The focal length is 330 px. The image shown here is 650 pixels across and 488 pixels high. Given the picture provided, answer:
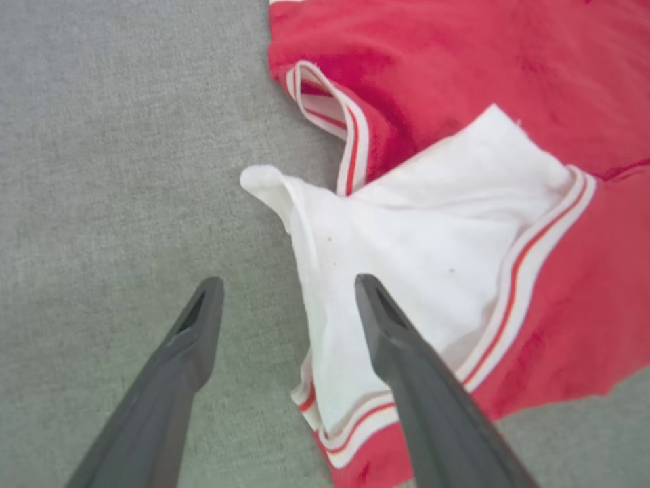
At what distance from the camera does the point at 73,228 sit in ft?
0.482

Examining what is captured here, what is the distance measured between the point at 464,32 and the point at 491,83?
0.034 metres

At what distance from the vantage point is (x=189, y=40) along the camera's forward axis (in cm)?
18.3

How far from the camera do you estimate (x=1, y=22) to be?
16.9 centimetres

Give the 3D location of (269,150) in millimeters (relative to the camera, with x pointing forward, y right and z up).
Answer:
(169, -30, 49)

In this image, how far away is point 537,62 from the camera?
198mm

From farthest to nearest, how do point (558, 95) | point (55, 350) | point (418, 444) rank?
1. point (558, 95)
2. point (55, 350)
3. point (418, 444)

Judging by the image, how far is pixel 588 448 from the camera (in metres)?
0.163

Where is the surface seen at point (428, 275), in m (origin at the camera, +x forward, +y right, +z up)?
(0.156, 0.046, -0.014)

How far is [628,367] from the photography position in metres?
0.168

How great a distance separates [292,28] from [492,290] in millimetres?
169

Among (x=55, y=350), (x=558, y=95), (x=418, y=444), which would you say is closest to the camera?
(x=418, y=444)

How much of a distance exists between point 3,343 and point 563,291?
0.261m

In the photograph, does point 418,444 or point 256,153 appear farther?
point 256,153

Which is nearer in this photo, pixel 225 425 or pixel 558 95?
pixel 225 425

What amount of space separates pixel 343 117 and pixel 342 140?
0.013m

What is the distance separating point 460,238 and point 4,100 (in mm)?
256

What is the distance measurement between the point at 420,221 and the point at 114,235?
0.472 ft

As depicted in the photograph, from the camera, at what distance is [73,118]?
0.531 ft

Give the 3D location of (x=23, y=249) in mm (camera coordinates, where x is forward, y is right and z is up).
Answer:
(142, -145, -3)

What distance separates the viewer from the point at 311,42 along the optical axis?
167 millimetres

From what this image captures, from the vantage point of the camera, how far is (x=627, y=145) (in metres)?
0.193
